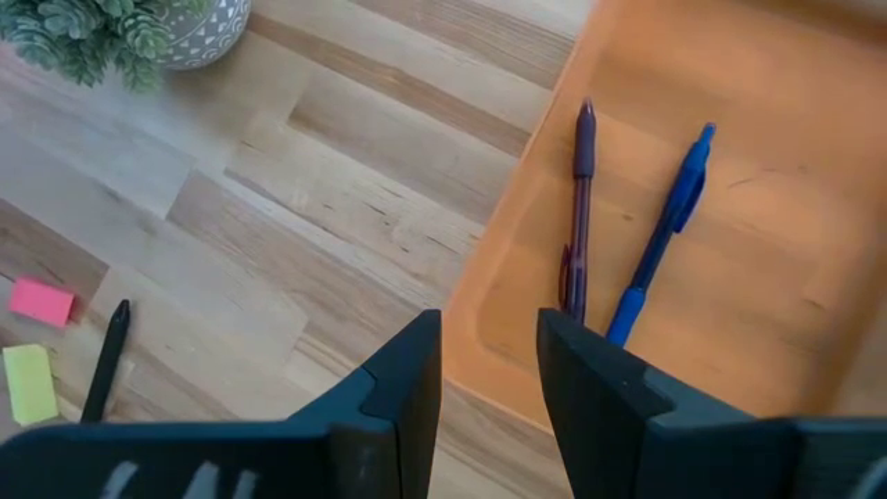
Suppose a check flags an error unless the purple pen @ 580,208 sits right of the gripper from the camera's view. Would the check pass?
yes
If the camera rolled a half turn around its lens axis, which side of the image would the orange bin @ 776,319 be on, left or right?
left
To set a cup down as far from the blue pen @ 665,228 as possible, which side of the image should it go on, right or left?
left
